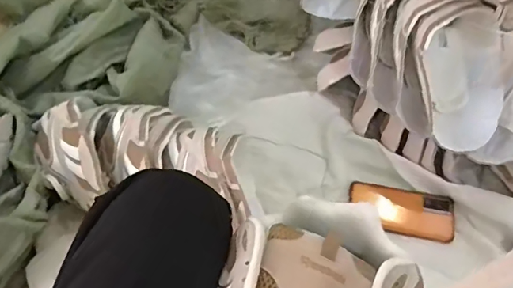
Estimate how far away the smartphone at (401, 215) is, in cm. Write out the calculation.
Edge pixels: (349, 201), (454, 218)
Real span parallel to the image plane ≈ 17.2 cm
Apparent span = √((454 − 349)² + (218 − 201)²) = 106 px
Focal length ≈ 470 px
Distance from the camera = focal length × real span ÷ apparent span = 470 × 17.2 ÷ 106 = 76.3 cm
